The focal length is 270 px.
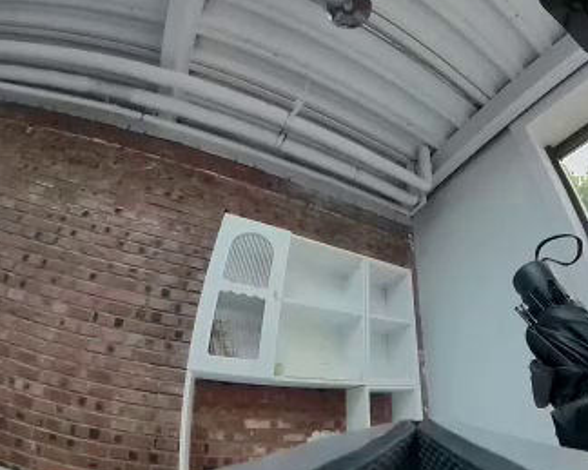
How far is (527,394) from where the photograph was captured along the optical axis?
78.4 centimetres

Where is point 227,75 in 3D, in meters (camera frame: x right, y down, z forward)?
(-0.482, -1.031, 1.833)

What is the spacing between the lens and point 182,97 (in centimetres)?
178.5

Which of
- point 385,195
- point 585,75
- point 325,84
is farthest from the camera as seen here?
point 385,195

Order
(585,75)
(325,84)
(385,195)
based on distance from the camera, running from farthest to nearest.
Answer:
(385,195) → (325,84) → (585,75)

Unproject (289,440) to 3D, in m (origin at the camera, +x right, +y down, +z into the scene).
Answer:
(-0.094, 0.949, 1.130)

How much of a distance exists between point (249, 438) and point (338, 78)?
2.091 metres

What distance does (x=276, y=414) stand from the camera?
1188 mm

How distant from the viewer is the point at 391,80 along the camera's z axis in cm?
162.4

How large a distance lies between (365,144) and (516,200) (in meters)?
1.165

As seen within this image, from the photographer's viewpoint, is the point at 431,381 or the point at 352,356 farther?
the point at 431,381

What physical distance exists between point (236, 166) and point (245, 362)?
1.317 m

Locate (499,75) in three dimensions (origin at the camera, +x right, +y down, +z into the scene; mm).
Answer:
(1221, -1151, 1387)

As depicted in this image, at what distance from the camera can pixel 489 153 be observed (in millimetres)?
1563

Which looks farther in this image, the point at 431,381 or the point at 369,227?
the point at 369,227

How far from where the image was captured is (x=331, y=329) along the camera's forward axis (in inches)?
55.85

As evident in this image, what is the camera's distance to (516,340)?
949mm

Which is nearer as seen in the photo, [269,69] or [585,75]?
[585,75]

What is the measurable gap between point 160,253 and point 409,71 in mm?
1773

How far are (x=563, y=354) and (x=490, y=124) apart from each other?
1871 mm

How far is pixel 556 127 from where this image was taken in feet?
3.833

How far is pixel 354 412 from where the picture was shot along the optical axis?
108.7 cm

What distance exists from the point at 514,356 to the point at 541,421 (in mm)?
350
